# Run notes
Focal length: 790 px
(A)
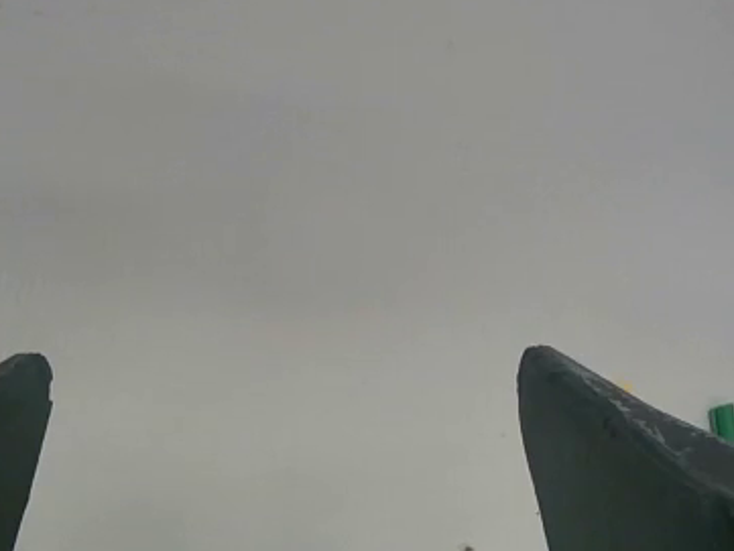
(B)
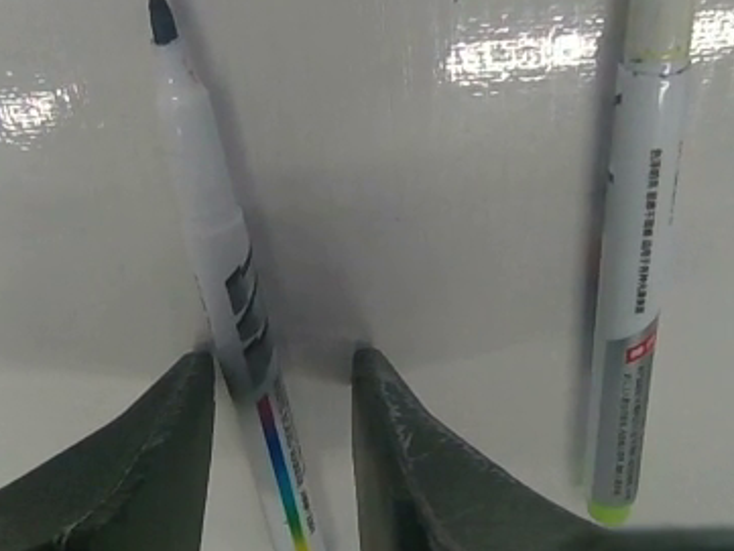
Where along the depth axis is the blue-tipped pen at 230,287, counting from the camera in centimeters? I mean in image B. 13.3 centimetres
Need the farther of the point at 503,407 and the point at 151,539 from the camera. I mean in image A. the point at 503,407
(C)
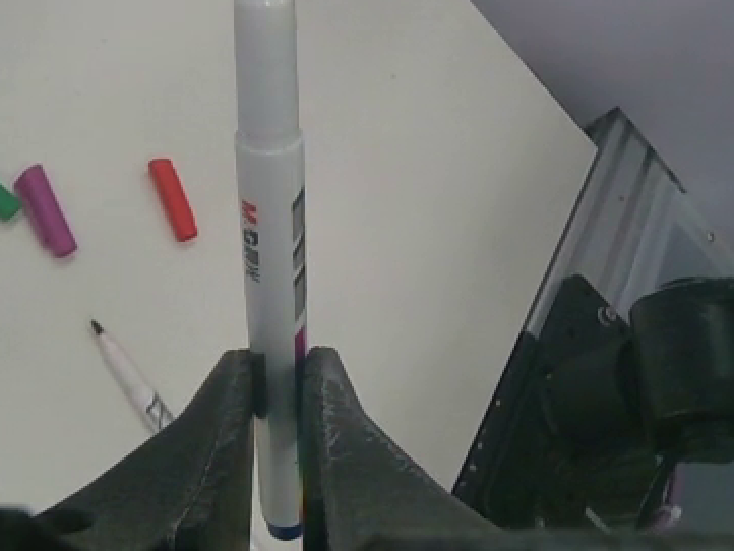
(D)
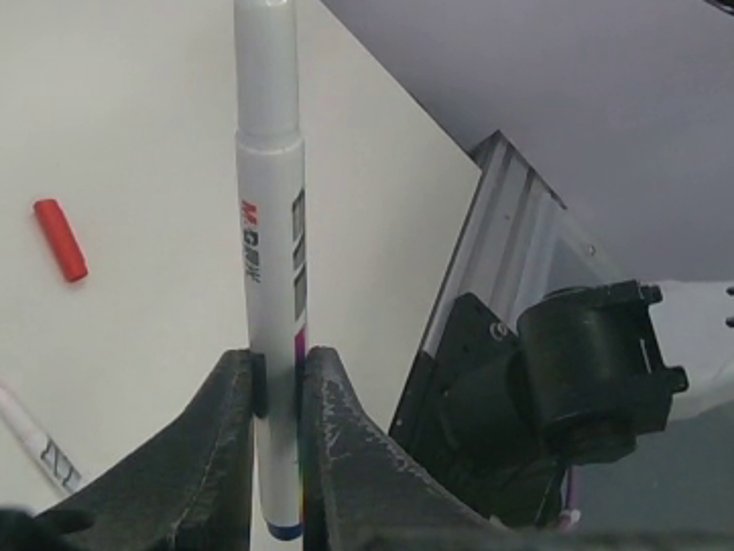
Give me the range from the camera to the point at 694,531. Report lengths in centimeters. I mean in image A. 8.6 centimetres
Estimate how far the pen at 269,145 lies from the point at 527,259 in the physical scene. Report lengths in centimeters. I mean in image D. 57.1 centimetres
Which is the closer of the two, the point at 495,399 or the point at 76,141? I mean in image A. the point at 76,141
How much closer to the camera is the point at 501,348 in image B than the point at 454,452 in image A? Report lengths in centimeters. 26.2 centimetres
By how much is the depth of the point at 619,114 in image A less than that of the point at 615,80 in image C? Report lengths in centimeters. 11.5 centimetres
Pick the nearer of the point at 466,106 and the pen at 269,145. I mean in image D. the pen at 269,145
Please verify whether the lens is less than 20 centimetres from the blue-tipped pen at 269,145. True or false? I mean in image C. true
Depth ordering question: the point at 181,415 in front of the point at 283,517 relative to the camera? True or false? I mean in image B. true
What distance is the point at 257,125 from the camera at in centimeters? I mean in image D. 10.8 centimetres
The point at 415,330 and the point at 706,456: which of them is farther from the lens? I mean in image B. the point at 706,456
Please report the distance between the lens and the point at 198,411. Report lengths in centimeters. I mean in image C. 10.9 centimetres
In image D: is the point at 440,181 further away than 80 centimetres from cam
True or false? false
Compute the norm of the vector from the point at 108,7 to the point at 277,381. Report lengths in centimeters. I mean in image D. 40.4 centimetres
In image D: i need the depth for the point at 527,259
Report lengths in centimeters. 66.1 centimetres
